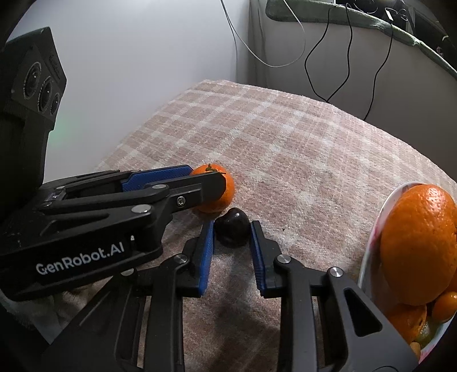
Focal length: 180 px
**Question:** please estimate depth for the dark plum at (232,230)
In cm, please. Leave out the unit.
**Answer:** 11.2

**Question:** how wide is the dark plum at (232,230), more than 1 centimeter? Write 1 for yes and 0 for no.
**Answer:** 1

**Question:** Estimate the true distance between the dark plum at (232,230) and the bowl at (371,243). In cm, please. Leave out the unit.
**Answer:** 8.9

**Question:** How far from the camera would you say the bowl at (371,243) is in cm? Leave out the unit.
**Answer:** 7.2

